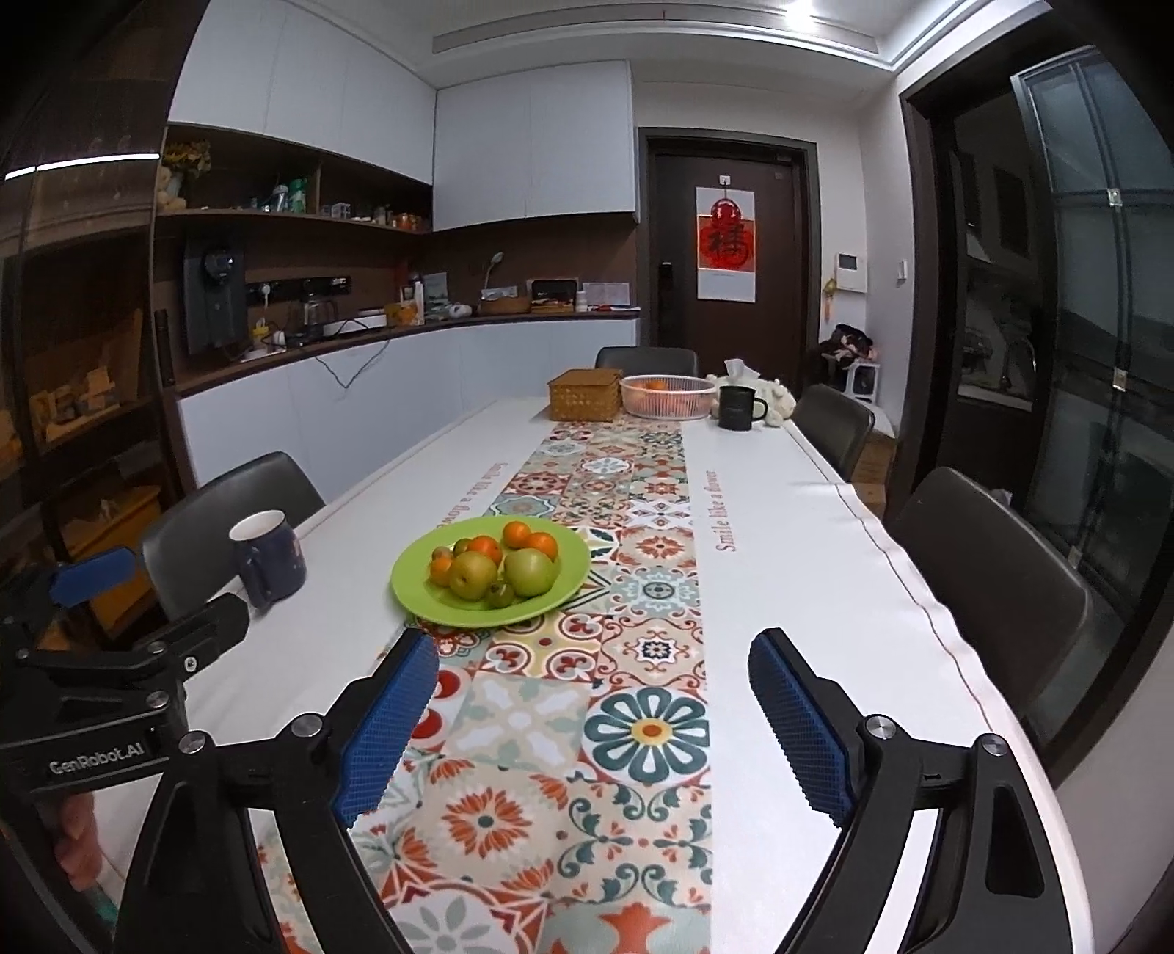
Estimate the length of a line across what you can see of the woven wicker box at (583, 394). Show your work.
Real size ≈ 16.8 cm
Endpoints: (549, 394), (619, 394)
Size in pixels = 619 − 549 = 70 px
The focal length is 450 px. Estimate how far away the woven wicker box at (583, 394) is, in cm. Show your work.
Distance = focal length × real size / size in pixels = 450 × 16.8 / 70 = 108.0 cm
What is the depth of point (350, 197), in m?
1.509
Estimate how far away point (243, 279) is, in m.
1.069
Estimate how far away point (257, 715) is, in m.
0.281
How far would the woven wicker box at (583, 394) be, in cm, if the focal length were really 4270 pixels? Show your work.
Distance = focal length × real size / size in pixels = 4270 × 16.8 / 70 = 1024.8 cm
